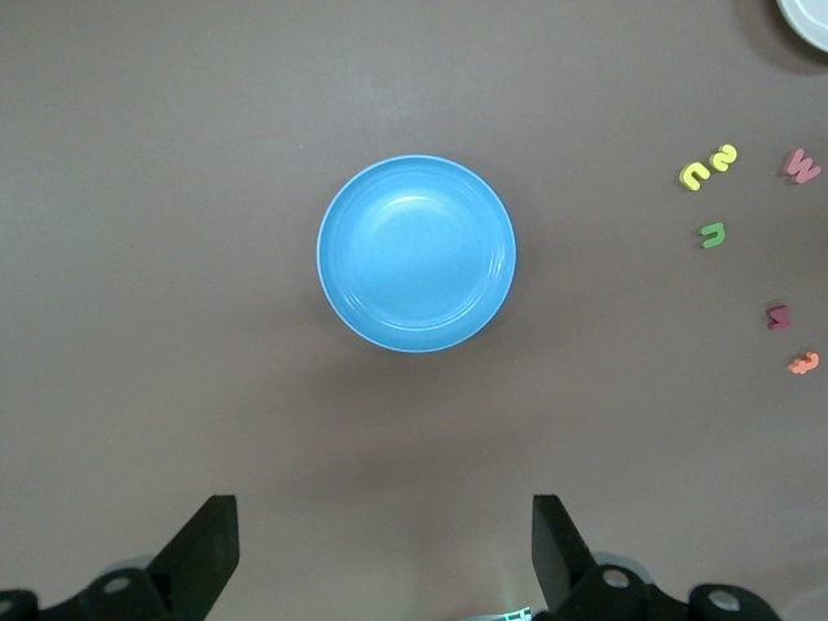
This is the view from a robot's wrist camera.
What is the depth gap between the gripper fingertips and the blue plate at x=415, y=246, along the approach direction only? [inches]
14.1 in
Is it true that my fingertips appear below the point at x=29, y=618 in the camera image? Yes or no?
no
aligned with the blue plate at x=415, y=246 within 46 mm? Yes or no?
no
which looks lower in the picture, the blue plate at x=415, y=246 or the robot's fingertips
the robot's fingertips
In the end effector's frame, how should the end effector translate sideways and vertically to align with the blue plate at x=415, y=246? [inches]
right by 0.3 in; up by 4.0 in
